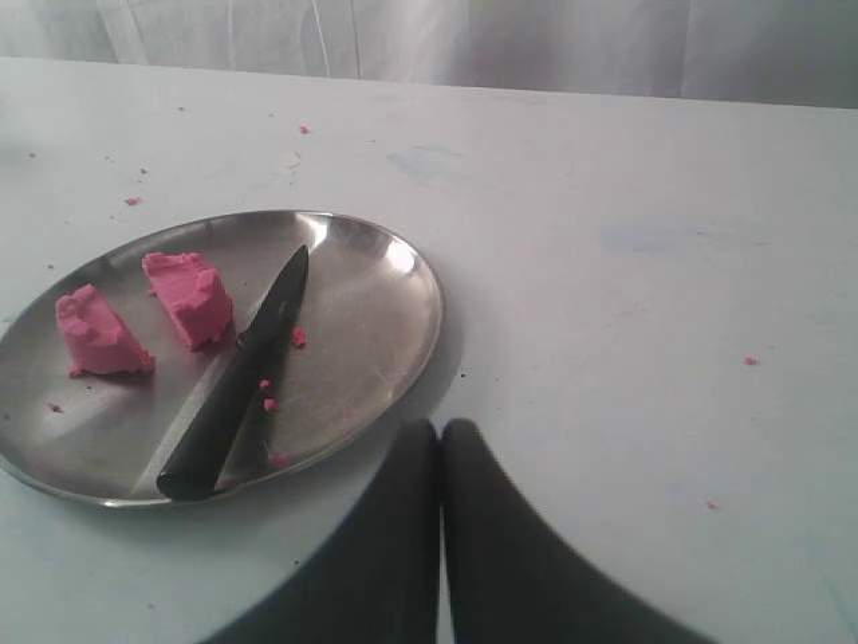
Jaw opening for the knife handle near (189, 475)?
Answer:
2.3 cm
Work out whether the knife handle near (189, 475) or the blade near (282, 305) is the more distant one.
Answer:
the blade
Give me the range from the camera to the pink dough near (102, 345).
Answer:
37.2 cm
